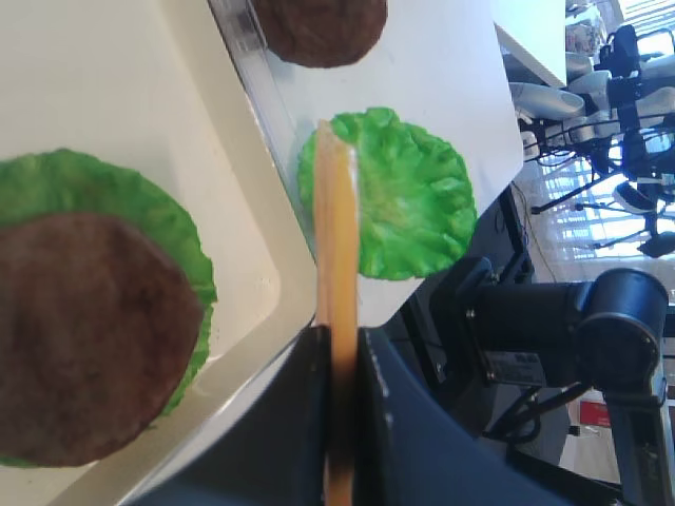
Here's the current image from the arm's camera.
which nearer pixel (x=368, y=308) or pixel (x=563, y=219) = pixel (x=368, y=308)
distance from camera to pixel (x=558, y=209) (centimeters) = 353.3
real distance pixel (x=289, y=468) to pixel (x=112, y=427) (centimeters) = 14.3
